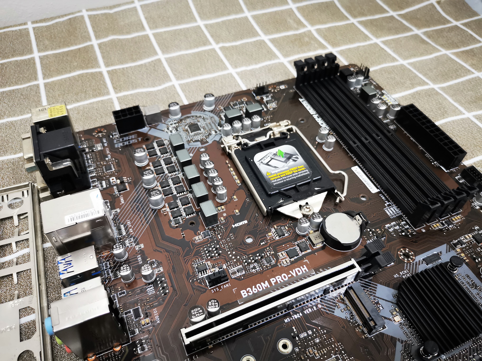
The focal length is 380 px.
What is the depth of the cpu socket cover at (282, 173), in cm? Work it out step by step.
Endpoints: (274, 137), (317, 211)
Physical size: about 5.2 cm
Size in the image = sqrt((317 - 274)^2 + (211 - 137)^2) = 86 px
Distance = focal length * physical size / size in the image = 380 * 5.2 / 86 = 23.0 cm
